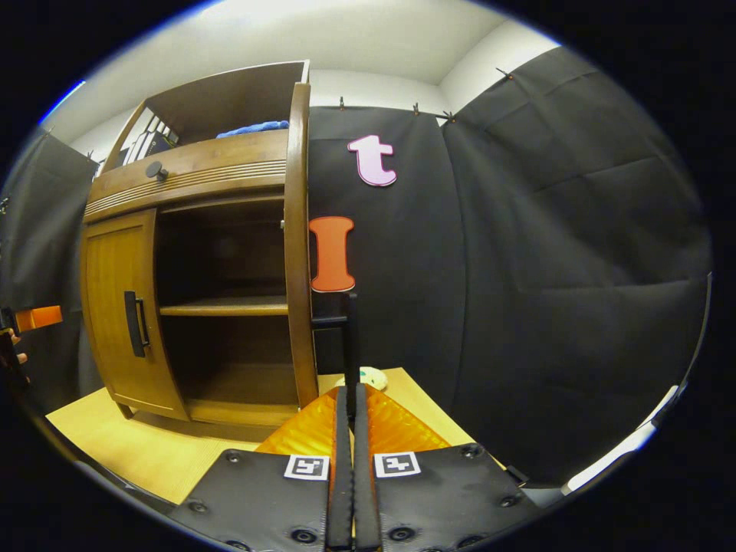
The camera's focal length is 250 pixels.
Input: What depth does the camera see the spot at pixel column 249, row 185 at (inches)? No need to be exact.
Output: 15
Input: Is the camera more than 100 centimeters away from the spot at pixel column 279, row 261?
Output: No
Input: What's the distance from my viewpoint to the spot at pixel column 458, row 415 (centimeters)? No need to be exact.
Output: 94
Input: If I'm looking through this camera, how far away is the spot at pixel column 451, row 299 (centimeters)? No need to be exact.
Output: 103
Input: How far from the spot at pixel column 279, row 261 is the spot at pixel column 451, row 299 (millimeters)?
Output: 733
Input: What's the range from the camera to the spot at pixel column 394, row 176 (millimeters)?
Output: 1040
